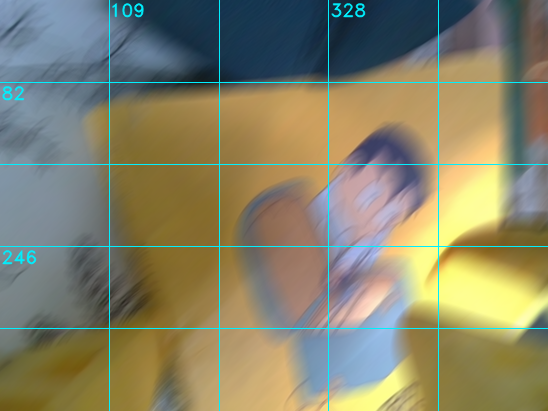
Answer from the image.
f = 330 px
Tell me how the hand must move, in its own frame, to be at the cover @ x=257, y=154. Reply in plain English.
0.8cm to the left, 4.0cm up and 3.5cm forward, gripper frame.
